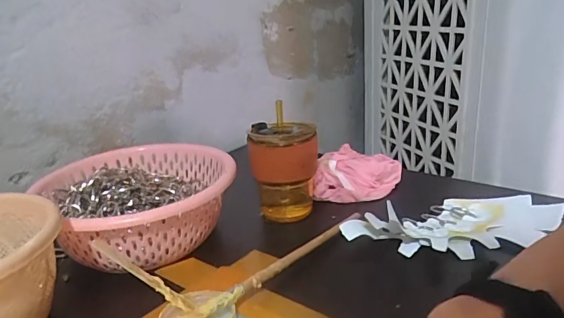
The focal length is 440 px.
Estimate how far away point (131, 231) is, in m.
0.49
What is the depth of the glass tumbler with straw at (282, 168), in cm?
55.6
